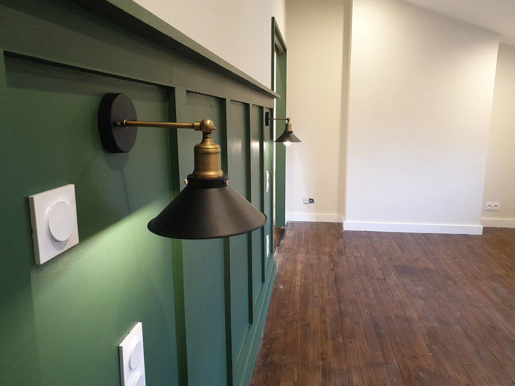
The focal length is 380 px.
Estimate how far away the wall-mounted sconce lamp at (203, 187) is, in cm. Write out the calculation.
Edge pixels: (123, 94), (206, 239)
Real size: about 27.0 cm
Size in pixels = sqrt((206 - 123)^2 + (239 - 94)^2) = 167 px
Distance = focal length * real size / size in pixels = 380 * 27.0 / 167 = 61.4 cm
